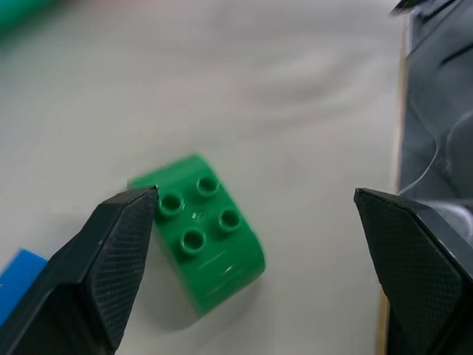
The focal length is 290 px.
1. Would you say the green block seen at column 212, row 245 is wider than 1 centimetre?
Yes.
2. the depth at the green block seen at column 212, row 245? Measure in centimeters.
11.0 centimetres.
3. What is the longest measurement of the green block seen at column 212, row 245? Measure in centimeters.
5.9 centimetres.
